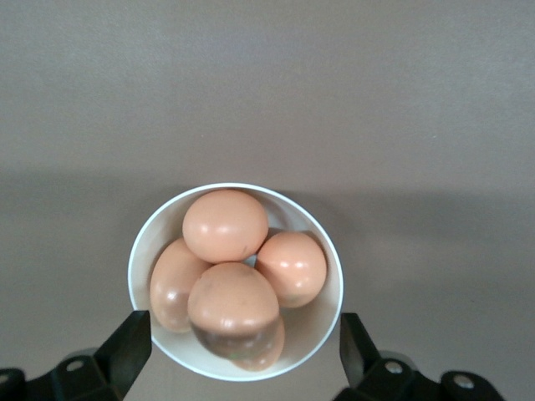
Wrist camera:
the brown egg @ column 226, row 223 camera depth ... 163 mm
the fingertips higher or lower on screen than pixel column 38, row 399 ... higher
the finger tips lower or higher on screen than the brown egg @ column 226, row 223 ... lower
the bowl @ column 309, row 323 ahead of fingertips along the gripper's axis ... 23 mm
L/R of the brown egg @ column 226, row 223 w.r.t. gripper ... left
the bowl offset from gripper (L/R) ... right by 35 mm
